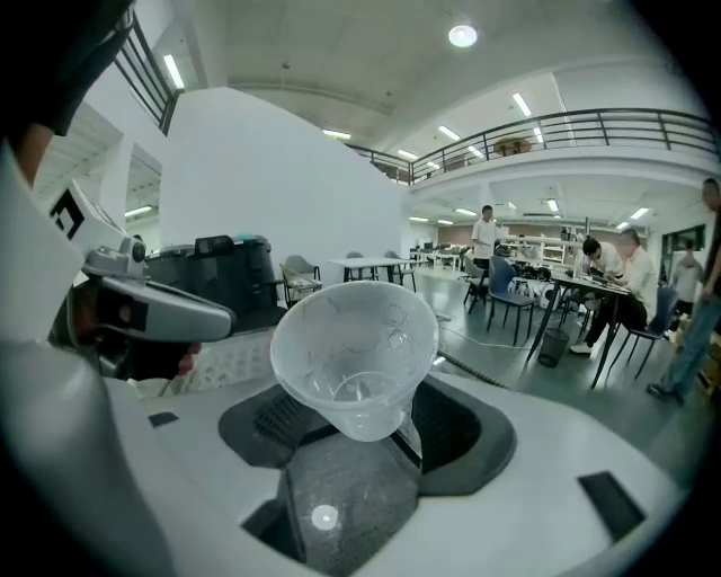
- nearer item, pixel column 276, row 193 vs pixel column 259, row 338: pixel column 259, row 338
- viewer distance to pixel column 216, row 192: 5.2 ft
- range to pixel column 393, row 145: 17.7 ft
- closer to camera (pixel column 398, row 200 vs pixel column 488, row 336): pixel column 488, row 336
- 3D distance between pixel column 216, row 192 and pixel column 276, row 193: 2.6 ft
